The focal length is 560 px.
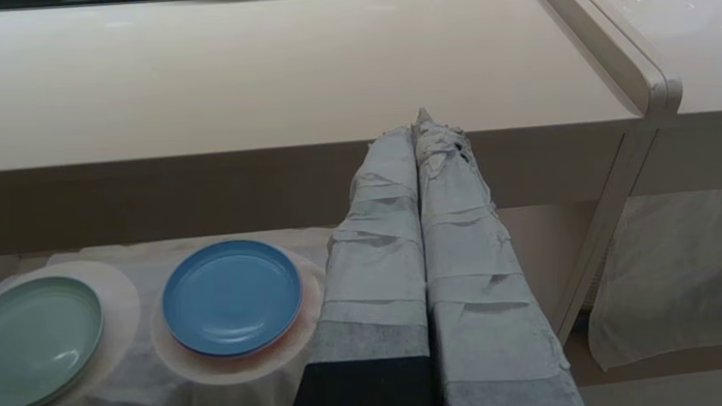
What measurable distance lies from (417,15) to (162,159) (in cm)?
29.8

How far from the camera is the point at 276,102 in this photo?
0.441 m

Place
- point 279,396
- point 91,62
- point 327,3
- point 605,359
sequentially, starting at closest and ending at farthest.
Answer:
point 91,62 → point 327,3 → point 279,396 → point 605,359

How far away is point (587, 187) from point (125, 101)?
0.396 metres

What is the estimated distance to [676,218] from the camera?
683mm

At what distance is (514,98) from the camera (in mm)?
442

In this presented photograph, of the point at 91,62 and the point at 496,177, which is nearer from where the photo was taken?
the point at 496,177

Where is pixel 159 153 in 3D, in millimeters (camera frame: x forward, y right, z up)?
(400, -146, 36)

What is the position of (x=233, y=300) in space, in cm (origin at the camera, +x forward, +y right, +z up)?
(78.4, -17.9, -13.7)

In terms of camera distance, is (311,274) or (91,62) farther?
(311,274)

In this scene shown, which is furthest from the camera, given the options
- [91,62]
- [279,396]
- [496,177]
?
[279,396]

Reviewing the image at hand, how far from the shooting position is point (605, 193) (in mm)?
489

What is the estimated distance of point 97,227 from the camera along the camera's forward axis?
44.0cm

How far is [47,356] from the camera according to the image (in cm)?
73.0

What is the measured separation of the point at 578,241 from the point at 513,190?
0.133 metres

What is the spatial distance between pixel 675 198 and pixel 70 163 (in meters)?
0.641

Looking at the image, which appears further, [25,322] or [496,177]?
[25,322]

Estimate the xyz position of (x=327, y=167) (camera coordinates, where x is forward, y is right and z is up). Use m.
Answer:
(0.419, -0.025, 0.027)

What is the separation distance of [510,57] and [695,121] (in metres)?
0.160

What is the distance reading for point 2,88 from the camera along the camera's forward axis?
0.463 m

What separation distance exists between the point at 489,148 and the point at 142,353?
551mm

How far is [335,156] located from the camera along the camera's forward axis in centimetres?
41.3

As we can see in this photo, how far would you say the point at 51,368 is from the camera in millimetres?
717
